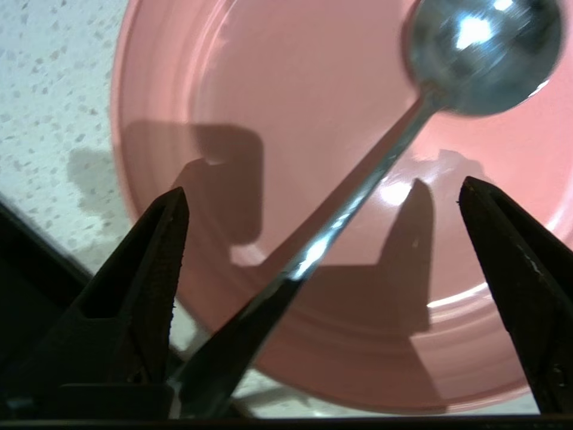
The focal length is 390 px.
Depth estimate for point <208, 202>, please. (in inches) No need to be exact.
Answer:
6 inches.
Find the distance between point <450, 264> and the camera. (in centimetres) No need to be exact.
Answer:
15 centimetres.
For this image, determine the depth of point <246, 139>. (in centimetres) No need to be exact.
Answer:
15 centimetres.
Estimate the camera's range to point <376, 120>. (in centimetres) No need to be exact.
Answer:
14 centimetres.
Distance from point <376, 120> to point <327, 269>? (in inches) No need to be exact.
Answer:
2 inches.
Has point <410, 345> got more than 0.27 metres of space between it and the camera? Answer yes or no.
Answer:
No.
